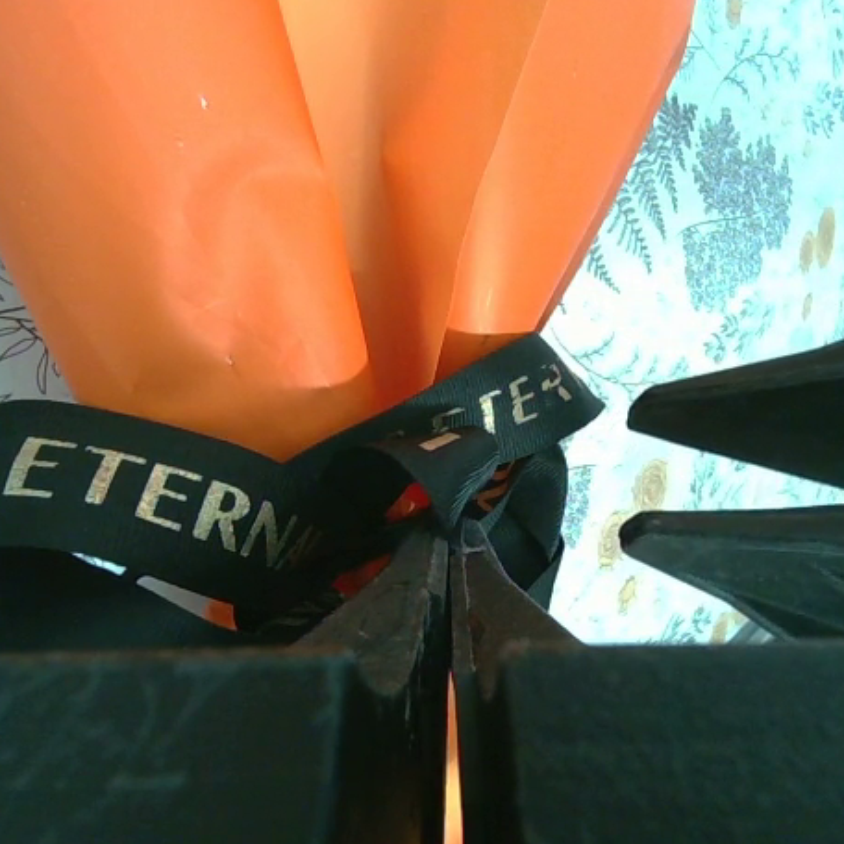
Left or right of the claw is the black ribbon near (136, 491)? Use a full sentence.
For alignment with the black ribbon near (136, 491), the direction of travel is left.

